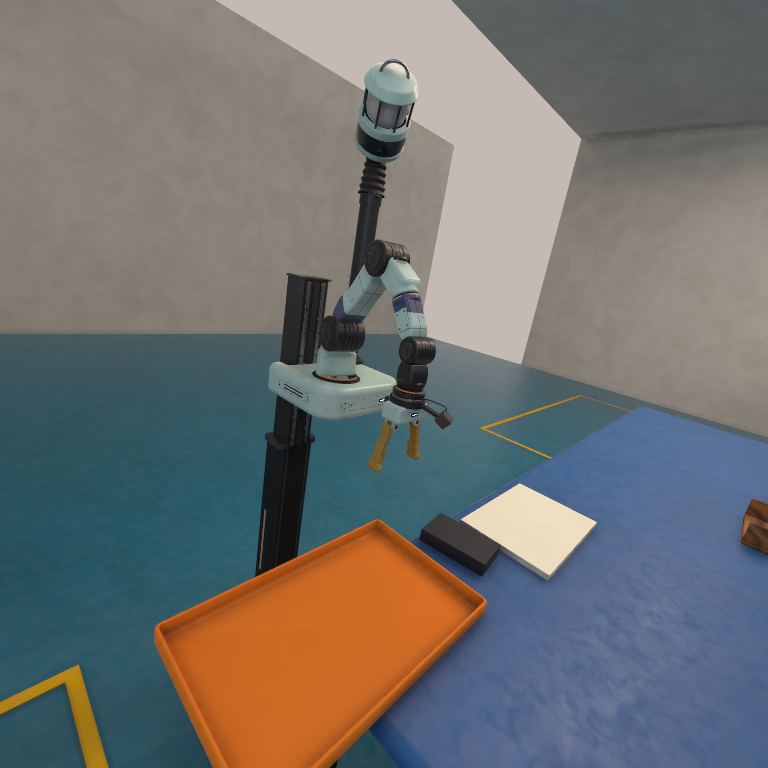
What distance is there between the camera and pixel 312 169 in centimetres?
636.8

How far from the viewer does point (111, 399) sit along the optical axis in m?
3.206

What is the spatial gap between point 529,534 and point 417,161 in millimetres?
8452

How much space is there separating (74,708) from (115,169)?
5.370 meters

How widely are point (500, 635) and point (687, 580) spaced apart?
1.756 feet

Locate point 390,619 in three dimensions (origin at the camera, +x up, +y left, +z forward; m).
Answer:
(-0.389, -0.011, 0.658)

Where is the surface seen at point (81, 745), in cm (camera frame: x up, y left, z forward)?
(-97.2, 81.4, 107.0)

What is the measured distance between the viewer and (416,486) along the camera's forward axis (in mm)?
2678

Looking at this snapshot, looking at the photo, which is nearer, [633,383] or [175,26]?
[175,26]

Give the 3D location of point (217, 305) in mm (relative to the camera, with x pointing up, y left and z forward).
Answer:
(1175, 2493, 5955)

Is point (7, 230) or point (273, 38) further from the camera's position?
point (273, 38)

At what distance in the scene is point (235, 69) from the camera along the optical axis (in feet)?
16.988

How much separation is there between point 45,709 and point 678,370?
753.6 centimetres

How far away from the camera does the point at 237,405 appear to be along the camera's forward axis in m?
3.514

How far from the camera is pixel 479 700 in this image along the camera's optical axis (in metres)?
0.559

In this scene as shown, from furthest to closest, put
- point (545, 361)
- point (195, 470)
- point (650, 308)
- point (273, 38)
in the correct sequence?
point (545, 361) > point (650, 308) > point (273, 38) > point (195, 470)

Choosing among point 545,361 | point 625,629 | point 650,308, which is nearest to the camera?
point 625,629

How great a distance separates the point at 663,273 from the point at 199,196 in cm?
690.2

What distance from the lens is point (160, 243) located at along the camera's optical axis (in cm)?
517.9

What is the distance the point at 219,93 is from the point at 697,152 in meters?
6.702

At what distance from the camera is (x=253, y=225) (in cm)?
597.0

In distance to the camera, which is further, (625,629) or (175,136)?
(175,136)

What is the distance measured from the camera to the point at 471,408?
4.559 metres
